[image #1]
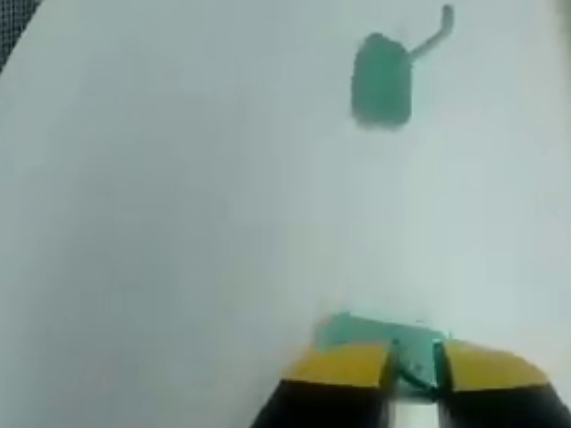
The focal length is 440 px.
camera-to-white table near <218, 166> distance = 16.8 centimeters
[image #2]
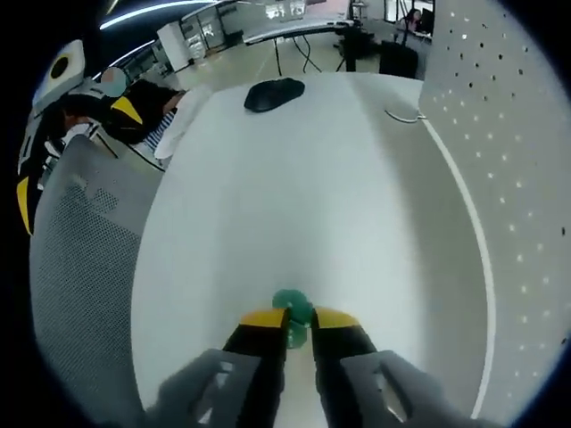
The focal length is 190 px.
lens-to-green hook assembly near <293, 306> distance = 11.4 centimeters
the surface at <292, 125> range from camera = 22.2 centimeters
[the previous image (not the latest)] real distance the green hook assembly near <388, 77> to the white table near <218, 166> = 8.1 centimeters
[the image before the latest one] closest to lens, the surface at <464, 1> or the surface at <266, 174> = The surface at <266, 174>
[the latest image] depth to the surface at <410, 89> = 25.3 centimeters
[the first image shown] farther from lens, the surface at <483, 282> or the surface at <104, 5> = The surface at <104, 5>
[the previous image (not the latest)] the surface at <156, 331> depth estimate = 14.9 centimeters
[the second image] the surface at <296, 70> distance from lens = 196.0 centimeters
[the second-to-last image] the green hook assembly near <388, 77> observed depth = 17.7 centimeters
